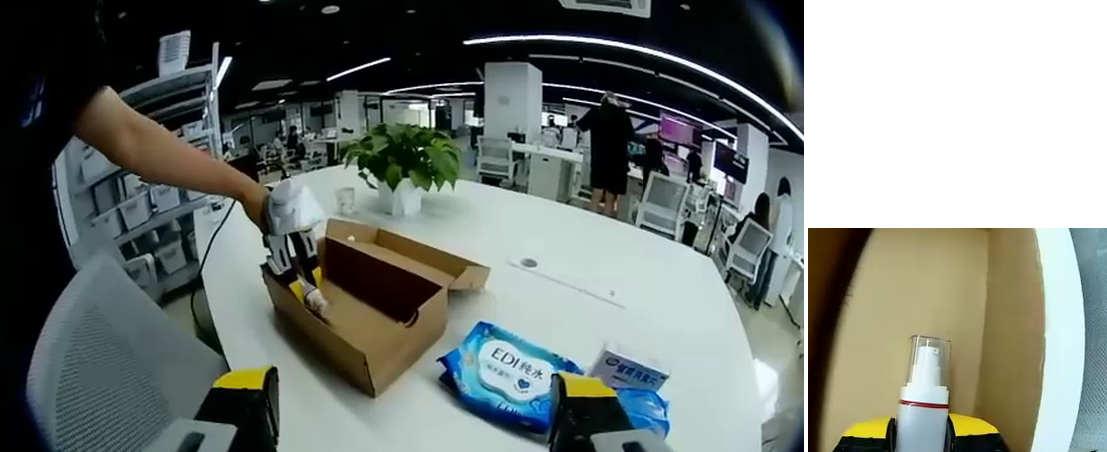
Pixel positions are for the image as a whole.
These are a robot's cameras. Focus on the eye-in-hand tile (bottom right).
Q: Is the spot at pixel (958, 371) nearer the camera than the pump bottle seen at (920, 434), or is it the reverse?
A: pump bottle seen at (920, 434)
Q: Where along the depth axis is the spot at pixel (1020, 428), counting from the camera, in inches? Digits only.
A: 3.5
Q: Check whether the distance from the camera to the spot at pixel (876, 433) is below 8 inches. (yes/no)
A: yes
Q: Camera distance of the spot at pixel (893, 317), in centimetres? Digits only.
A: 16.4
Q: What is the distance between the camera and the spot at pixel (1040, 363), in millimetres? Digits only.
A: 86
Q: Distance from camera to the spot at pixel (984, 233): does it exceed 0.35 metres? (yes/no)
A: no
